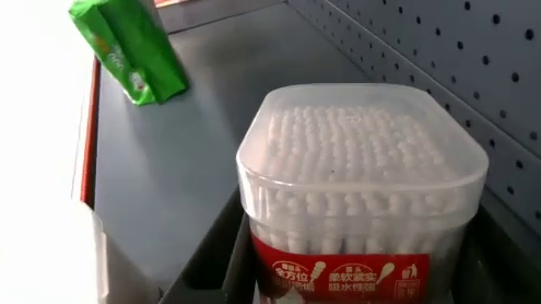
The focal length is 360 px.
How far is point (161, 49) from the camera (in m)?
0.381
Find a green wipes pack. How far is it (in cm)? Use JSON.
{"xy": [119, 27], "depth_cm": 35.0}
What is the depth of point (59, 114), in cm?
42.6
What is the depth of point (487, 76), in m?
0.239
